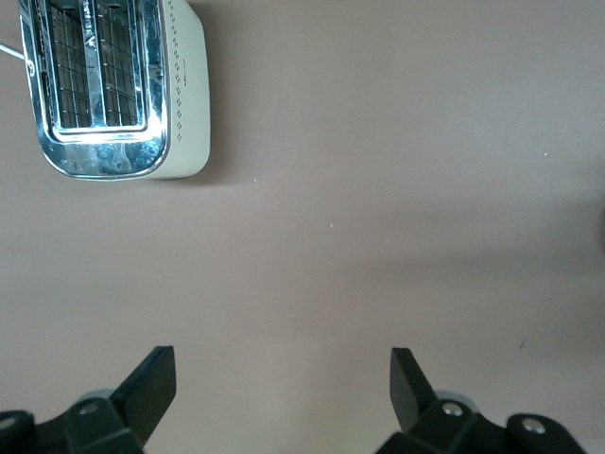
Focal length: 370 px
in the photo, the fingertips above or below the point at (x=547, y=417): above
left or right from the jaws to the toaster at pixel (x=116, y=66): left
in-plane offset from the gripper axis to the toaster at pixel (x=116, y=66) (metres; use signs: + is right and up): [-0.21, 0.23]
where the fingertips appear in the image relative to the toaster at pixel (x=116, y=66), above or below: below
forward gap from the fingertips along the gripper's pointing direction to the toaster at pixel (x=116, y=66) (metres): 0.28
